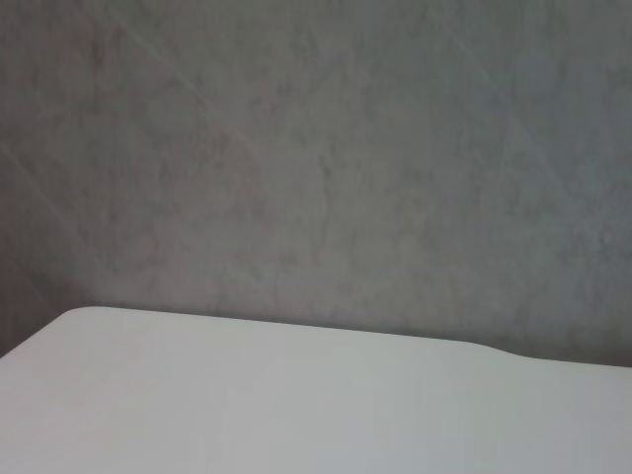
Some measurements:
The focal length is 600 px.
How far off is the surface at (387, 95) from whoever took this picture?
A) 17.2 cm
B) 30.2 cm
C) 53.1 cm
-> C)
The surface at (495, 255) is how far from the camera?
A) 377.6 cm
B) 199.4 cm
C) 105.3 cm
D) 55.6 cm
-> D)
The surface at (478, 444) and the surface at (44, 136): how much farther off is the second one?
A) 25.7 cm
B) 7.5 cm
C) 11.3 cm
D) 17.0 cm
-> D)
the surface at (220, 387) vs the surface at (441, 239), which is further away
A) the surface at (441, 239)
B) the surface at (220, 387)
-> A)
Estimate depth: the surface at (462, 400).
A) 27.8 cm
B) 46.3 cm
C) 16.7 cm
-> B)
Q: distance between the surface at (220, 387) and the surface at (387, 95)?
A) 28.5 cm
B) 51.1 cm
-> A)
